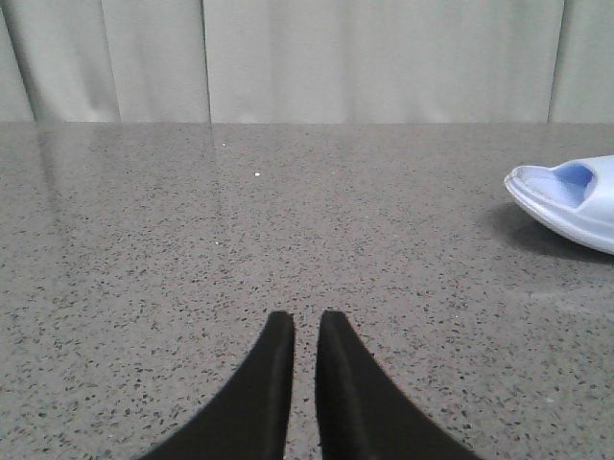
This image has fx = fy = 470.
So how much further back is the spot at column 521, row 257 than the spot at column 143, row 376, then? Reply in plain English.
Answer:
The range offset of the spot at column 521, row 257 beyond the spot at column 143, row 376 is 9.2 centimeters.
Out of the spot at column 419, row 32 and the spot at column 200, row 329, which is closer in? Reply in plain English.
Answer:
Of the spot at column 419, row 32 and the spot at column 200, row 329, the one in front from the camera's view is the spot at column 200, row 329.
Say the depth of the spot at column 271, row 261. Reply in plain English.
Answer:
From the viewpoint of this photo, the spot at column 271, row 261 is 30.5 centimeters away.
